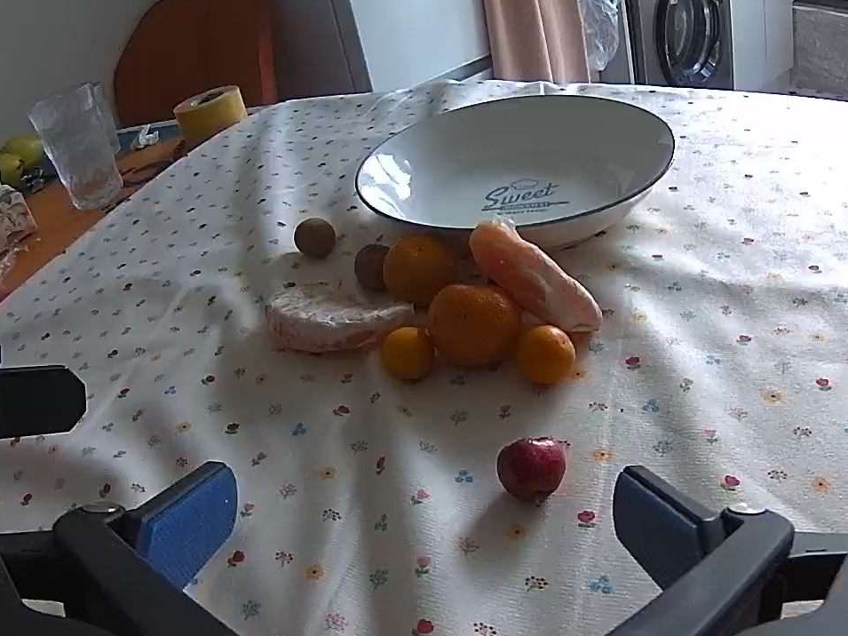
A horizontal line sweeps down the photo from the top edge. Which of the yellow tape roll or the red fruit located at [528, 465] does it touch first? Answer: The yellow tape roll.
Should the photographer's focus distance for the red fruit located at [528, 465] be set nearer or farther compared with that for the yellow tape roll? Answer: Nearer.
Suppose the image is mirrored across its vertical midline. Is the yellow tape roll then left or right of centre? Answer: Right.
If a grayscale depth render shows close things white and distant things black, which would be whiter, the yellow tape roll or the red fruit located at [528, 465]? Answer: The red fruit.
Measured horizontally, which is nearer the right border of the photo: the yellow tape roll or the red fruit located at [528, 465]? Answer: The red fruit.
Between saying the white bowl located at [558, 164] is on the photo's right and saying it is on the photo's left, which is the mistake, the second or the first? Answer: The second.
